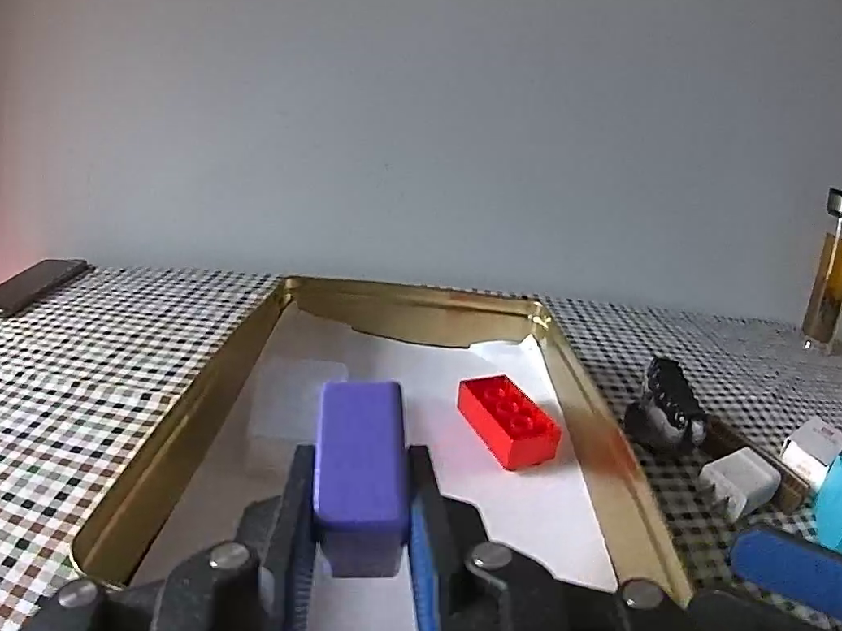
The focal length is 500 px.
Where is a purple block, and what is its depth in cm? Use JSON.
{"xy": [362, 471], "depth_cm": 9.8}
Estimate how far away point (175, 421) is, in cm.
19.4
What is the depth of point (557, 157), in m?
0.470
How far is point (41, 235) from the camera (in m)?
0.533
